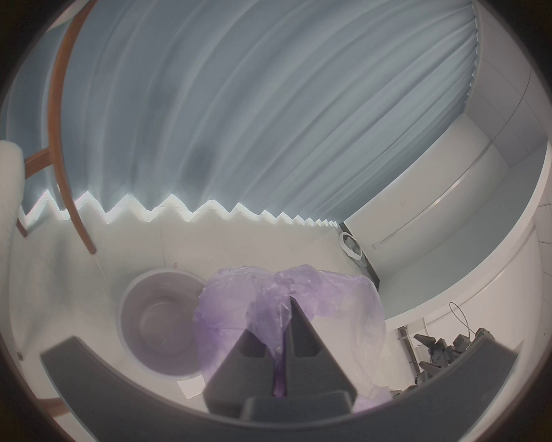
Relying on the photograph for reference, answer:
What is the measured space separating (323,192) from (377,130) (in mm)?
570

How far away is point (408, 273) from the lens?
4.314 ft

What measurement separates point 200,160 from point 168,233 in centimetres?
32.7

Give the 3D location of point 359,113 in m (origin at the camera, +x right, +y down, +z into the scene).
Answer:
(0.404, -0.524, 0.558)

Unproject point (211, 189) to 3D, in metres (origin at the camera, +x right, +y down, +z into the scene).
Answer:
(-0.292, -0.145, 0.633)

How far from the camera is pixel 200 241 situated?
0.622 metres

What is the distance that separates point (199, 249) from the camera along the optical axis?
59.5 centimetres

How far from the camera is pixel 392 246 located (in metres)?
1.681

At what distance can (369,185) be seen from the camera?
137.4 centimetres

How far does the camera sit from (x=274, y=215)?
1.076 metres

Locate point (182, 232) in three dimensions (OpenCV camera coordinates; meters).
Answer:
(-0.408, 0.046, 0.586)

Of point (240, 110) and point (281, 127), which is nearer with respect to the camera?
point (240, 110)

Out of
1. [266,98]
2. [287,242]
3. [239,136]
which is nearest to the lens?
[266,98]

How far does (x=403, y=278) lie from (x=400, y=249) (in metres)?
0.455

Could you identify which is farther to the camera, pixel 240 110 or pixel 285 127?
pixel 285 127

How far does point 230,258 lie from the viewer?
67.5cm

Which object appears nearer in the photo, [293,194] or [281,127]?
[281,127]

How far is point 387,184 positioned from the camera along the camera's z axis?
1.656 metres

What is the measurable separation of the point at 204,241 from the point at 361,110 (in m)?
0.970

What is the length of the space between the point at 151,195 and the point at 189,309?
42.9 cm

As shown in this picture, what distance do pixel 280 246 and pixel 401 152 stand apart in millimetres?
1431

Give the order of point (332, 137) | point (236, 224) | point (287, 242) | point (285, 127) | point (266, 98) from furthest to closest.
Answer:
point (287, 242)
point (236, 224)
point (332, 137)
point (285, 127)
point (266, 98)
